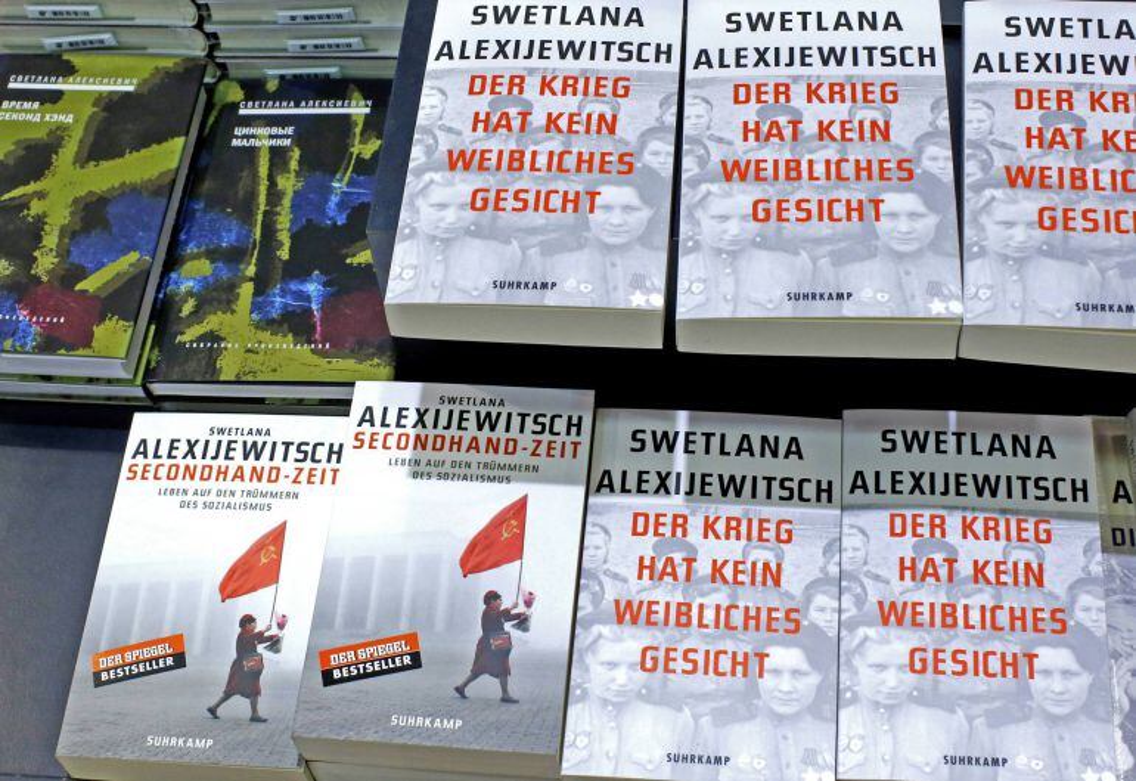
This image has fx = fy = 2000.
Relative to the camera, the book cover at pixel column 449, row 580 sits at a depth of 96.6 centimetres.
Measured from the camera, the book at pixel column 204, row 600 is 99.8 centimetres away.
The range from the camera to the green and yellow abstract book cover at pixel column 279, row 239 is 110.7 centimetres.
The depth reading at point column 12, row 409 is 110.2 centimetres.
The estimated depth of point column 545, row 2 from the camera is 99.3 centimetres.
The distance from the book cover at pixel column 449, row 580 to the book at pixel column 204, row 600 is 12.9 centimetres.
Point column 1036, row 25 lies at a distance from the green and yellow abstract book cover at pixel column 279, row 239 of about 42.1 centimetres.
